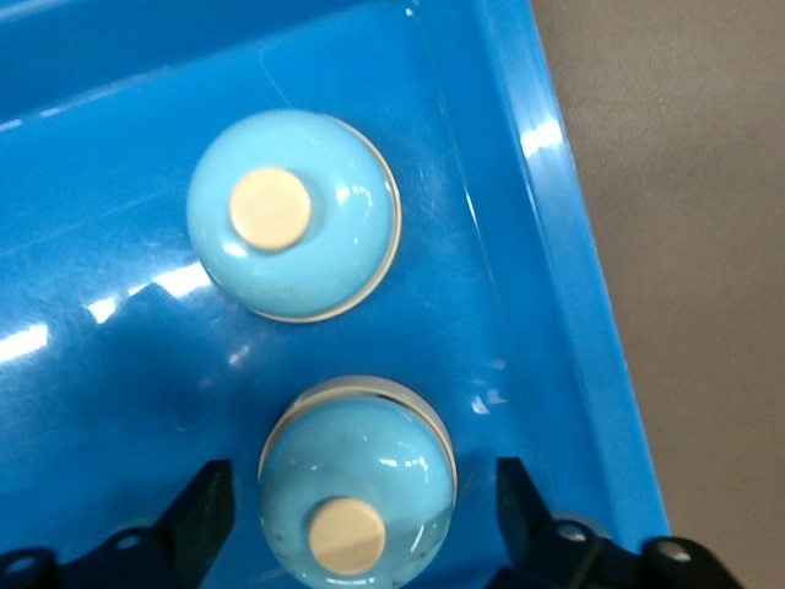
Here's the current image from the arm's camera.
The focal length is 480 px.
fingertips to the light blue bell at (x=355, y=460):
42mm
